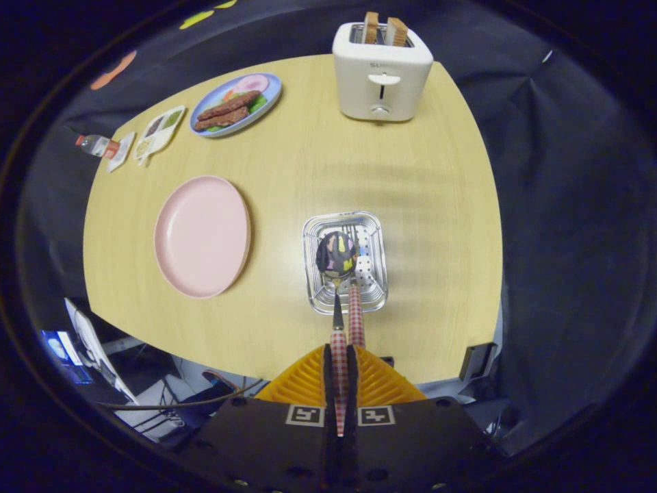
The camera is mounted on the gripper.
- the wooden table seen at (425,198) z-depth: 0.30 m
- estimated 3D distance, the wooden table seen at (425,198) to the surface at (332,155): 0.16 m
- true distance the plain pink plate seen at (202,236) to the surface at (409,350): 0.38 m
